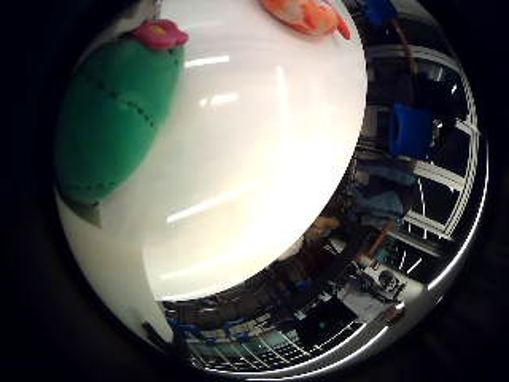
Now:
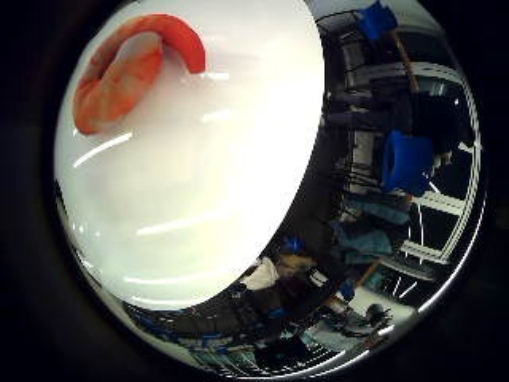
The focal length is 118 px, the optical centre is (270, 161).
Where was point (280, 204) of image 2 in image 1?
[359, 118]
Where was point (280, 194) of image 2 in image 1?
[359, 112]
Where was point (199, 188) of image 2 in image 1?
[341, 92]
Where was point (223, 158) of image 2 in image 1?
[346, 81]
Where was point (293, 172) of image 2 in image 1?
[361, 101]
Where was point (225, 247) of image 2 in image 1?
[344, 140]
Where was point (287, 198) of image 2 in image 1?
[361, 115]
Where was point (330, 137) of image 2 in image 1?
hidden
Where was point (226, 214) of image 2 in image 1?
[347, 113]
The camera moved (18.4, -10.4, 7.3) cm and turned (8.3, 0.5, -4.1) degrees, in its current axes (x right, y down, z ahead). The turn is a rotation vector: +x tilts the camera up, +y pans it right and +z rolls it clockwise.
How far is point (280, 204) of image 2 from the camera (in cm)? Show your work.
In image 1: (359, 118)
Lens distortion: too large to triangulate
Depth by eye ≈ 14.7 cm
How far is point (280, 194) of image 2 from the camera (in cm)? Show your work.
In image 1: (359, 112)
Lens distortion: too large to triangulate
Depth by eye ≈ 14.5 cm
